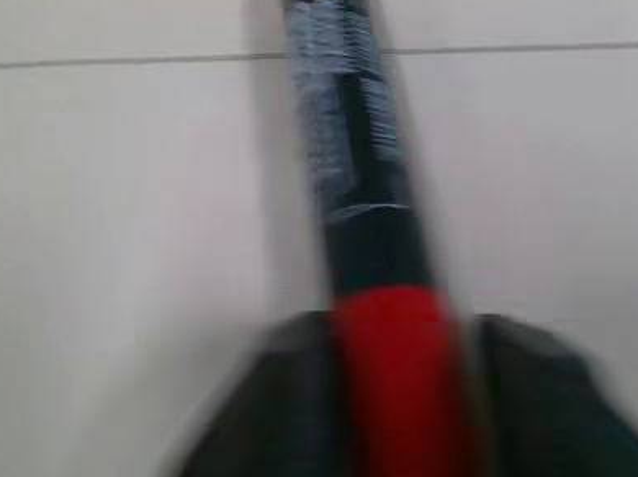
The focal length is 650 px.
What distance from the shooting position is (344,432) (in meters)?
0.086

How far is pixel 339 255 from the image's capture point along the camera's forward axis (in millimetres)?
99

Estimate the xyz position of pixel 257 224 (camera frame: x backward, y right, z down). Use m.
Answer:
(-0.130, -0.012, -0.003)

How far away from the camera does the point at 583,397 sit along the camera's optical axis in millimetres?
72

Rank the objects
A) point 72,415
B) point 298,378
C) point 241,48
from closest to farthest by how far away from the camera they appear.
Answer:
point 298,378
point 72,415
point 241,48

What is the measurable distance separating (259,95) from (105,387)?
0.256 feet

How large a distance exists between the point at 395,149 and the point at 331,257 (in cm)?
2.3

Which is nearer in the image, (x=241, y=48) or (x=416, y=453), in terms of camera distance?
(x=416, y=453)

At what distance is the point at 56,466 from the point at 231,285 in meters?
0.043

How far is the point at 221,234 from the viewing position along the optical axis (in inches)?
5.05

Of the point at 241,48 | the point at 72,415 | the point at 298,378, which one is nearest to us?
the point at 298,378

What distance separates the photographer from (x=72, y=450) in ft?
0.321

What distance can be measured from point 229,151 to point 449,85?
5.3 centimetres

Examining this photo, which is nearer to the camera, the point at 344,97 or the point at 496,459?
the point at 496,459

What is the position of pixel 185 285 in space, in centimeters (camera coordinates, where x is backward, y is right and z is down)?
(-12.1, -2.5, 0.9)

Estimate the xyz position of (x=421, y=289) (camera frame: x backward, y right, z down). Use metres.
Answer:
(-0.094, 0.015, 0.008)

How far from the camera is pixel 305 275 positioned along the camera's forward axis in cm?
12.2

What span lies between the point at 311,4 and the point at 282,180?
3.5cm

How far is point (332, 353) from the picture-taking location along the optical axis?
8.7cm

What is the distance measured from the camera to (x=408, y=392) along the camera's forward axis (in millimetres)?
83

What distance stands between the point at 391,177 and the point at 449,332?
0.093ft

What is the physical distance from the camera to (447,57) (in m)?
0.159

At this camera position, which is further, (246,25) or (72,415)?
(246,25)
